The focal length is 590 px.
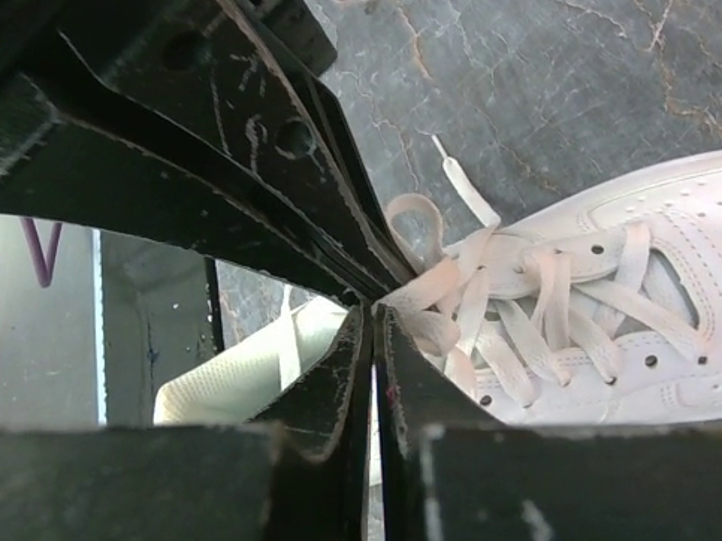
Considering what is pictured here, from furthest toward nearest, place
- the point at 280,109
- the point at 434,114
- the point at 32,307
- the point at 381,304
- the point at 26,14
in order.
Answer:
the point at 32,307 > the point at 434,114 > the point at 381,304 > the point at 280,109 > the point at 26,14

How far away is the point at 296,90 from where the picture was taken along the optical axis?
0.500 ft

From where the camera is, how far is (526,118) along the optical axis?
0.288 m

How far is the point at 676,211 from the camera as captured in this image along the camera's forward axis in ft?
0.617

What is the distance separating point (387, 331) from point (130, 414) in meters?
0.356

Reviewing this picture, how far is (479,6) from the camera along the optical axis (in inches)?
12.39

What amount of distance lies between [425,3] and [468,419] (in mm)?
313

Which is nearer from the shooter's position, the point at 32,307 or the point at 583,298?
the point at 583,298

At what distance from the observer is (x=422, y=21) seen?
0.336 meters

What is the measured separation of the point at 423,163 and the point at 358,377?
0.774ft

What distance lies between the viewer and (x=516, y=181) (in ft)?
0.937

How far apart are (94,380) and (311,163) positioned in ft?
1.311

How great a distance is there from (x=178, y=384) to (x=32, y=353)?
346 mm

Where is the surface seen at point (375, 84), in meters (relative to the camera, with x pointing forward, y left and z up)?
(0.348, -0.009, 0.112)

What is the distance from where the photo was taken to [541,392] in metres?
0.176

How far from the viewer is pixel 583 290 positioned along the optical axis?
0.604 ft

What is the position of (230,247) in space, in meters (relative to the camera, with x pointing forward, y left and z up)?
(0.129, 0.028, 0.005)

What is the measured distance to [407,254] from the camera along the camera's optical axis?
181mm

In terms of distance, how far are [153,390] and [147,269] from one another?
0.295 feet

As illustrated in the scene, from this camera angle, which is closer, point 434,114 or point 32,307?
point 434,114

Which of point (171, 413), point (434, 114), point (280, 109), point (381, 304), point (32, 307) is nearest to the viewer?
point (280, 109)

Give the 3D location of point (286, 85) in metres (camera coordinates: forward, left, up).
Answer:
(0.107, 0.014, 0.034)

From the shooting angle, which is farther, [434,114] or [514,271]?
[434,114]
